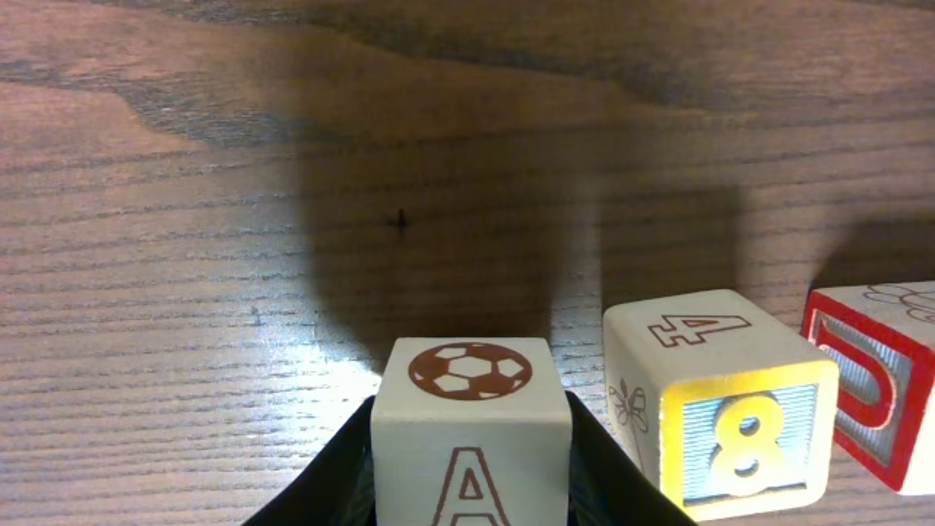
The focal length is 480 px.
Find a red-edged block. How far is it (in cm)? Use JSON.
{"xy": [868, 322], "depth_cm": 8.8}
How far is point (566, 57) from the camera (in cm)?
8.8
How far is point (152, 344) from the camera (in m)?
0.10
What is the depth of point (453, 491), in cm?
7.7
